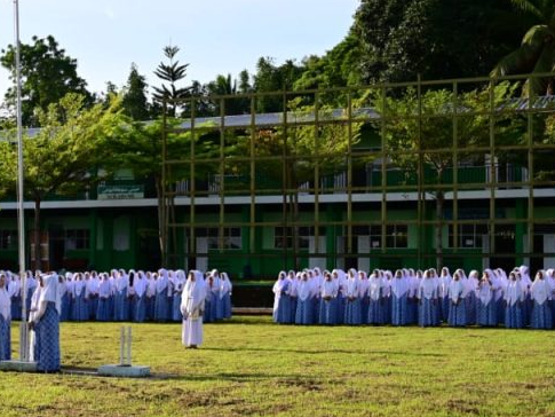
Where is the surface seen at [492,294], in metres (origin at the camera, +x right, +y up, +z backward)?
(4.22, -1.72, -19.56)

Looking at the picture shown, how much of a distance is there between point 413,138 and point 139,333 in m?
10.2

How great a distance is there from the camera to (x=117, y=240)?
36012 mm

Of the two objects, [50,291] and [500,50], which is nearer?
[50,291]

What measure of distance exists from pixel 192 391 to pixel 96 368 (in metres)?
2.26

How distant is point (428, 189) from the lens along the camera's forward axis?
17553mm

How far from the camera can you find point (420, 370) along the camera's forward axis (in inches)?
437

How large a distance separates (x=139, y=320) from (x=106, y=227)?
14.7 m

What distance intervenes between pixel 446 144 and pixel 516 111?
930 centimetres

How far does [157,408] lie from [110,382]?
191 cm

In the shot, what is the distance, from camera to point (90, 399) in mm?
8721

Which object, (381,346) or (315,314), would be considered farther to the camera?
(315,314)

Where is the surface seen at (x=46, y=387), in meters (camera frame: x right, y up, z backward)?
(-2.30, -1.79, -9.46)

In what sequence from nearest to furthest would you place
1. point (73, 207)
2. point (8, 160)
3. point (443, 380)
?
point (443, 380) → point (8, 160) → point (73, 207)

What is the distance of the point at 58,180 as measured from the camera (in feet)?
94.7

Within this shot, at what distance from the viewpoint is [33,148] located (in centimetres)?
2818

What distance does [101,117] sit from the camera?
29456mm

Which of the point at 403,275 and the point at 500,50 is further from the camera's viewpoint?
the point at 500,50

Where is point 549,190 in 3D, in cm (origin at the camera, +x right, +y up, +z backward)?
(838, 53, -3095)

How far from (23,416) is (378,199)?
24.4 m

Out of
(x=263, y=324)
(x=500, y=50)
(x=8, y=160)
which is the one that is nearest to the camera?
(x=263, y=324)

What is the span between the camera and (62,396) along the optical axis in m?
8.85

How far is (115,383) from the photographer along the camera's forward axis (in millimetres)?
9945
